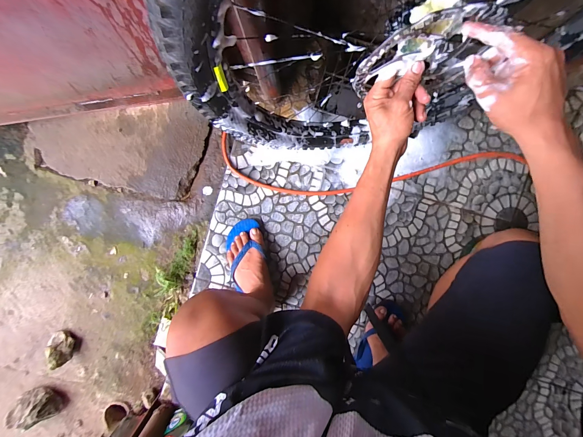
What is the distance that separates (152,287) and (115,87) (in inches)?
20.94

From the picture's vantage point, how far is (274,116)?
0.558 metres

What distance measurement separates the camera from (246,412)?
0.757 ft

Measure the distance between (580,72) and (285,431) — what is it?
36.51 inches

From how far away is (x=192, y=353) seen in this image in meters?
0.280

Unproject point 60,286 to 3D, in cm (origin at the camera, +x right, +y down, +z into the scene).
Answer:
(-67.6, 19.9, 79.9)

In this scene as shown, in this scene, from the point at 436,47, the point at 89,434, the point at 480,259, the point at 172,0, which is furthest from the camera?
the point at 89,434

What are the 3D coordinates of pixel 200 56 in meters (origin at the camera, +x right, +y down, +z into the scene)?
(-0.111, -0.197, 0.330)

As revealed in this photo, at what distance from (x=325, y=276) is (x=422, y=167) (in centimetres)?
53.3

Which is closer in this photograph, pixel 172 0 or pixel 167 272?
pixel 172 0

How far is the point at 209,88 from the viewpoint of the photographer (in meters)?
0.388

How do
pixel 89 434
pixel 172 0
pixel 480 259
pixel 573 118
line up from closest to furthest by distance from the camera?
pixel 172 0, pixel 480 259, pixel 573 118, pixel 89 434

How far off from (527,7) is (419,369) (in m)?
0.698

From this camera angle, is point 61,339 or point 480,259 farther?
point 61,339

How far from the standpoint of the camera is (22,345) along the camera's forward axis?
31.07 inches

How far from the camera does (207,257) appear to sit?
752 millimetres

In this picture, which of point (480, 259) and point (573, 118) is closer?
point (480, 259)

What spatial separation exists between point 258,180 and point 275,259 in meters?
0.223

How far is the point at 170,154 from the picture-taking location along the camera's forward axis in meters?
0.760

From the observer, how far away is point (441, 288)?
22.05 inches

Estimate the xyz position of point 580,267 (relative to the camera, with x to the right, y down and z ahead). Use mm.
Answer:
(314, 53, 296)

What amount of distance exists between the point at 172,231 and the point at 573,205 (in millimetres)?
807

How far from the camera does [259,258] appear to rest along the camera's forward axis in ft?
2.290
